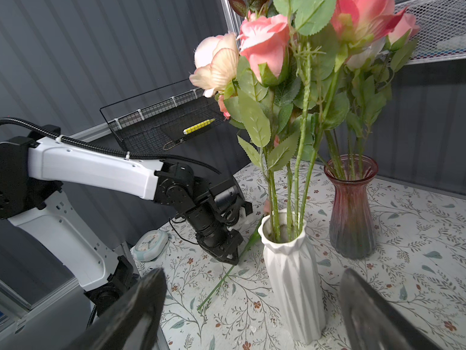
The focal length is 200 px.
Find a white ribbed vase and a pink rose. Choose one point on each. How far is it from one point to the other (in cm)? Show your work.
White ribbed vase: at (290, 258), depth ≈ 27.8 cm
Pink rose: at (264, 36), depth ≈ 18.2 cm
Gap in the image plane ≈ 23.3 cm
Depth gap = 27.8 − 18.2 = 9.6 cm
Straight-line distance = √(gap in the image plane² + depth gap²) = √(23.3² + 9.6²) = 25.2 cm
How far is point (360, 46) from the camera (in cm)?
20.6
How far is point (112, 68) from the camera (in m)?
0.64
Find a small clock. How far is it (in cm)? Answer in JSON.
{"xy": [151, 243], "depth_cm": 66.1}
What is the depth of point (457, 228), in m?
0.47
